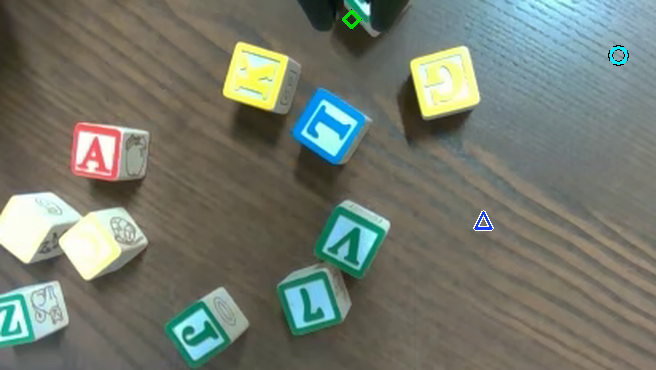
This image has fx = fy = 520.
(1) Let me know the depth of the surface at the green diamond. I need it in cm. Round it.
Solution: 30 cm
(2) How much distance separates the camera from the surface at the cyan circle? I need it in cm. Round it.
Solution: 27 cm
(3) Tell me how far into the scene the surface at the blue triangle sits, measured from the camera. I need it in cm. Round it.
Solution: 29 cm
